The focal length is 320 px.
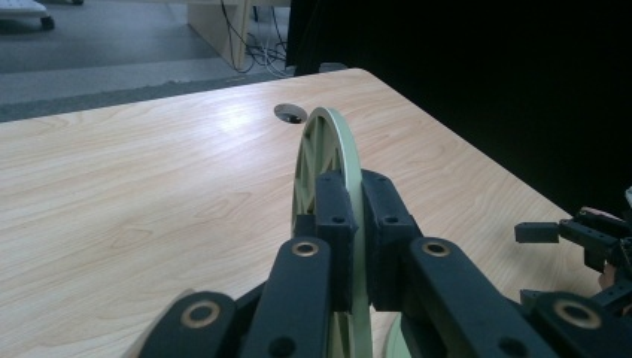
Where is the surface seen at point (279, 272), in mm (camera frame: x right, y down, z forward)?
(-7, 19, 65)

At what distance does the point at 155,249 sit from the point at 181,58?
1.57 metres

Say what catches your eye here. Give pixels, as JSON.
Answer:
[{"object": "plate", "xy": [328, 140]}]

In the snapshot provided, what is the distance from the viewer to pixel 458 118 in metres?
0.93

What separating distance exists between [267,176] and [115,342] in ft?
0.66

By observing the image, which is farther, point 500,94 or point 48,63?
point 48,63

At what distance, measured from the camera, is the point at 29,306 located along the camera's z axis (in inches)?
8.43

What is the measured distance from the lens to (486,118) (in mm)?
865

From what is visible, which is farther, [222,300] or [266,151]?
[266,151]

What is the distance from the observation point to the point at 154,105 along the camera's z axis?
15.52 inches

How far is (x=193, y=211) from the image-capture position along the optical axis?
30.1cm

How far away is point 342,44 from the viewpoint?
54.19 inches

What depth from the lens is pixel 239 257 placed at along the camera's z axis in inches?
11.03

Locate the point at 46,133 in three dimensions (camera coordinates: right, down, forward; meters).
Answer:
(-0.269, -0.046, 0.320)

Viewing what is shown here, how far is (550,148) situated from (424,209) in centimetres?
58.0

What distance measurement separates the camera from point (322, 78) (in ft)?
1.86

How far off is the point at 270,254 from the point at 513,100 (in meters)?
0.78
